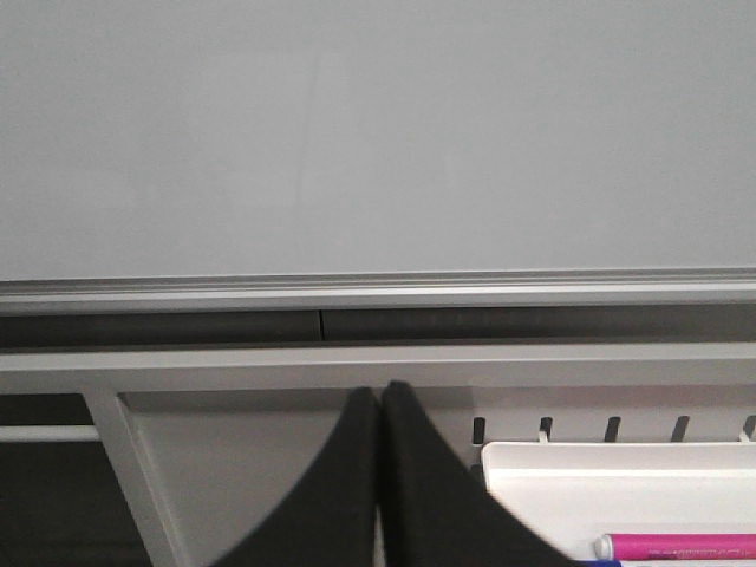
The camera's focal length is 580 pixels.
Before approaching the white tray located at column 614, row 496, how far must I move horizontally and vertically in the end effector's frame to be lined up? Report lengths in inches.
It's 5.4 in to the right and 6.7 in down in the gripper's frame.

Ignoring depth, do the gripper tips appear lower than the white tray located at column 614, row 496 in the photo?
No.

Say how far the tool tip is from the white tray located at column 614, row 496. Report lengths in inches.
About 10.9 in straight-line.

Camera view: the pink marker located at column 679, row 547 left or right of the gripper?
Right.

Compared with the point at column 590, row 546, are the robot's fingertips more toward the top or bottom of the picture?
The robot's fingertips are closer to the top edge than the point at column 590, row 546.

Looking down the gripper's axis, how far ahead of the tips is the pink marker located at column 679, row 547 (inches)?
The pink marker located at column 679, row 547: 5.3 in.

